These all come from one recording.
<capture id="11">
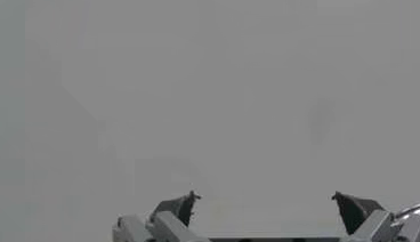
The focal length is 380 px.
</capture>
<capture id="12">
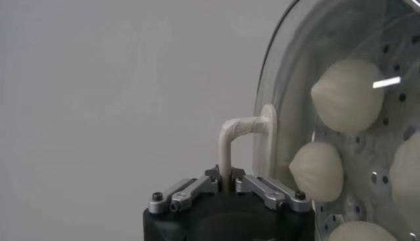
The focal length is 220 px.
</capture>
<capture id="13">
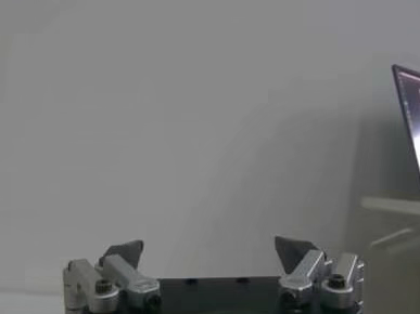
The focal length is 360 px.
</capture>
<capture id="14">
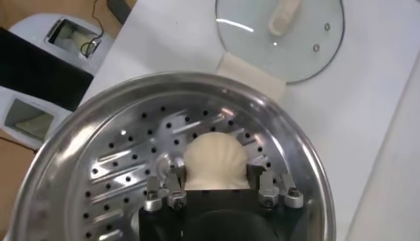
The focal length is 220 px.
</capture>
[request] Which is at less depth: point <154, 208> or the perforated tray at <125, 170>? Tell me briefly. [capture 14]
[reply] point <154, 208>
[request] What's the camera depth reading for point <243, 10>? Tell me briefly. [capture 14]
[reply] 17.1 inches or so.
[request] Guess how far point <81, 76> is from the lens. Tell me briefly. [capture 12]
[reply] Roughly 19.7 inches.
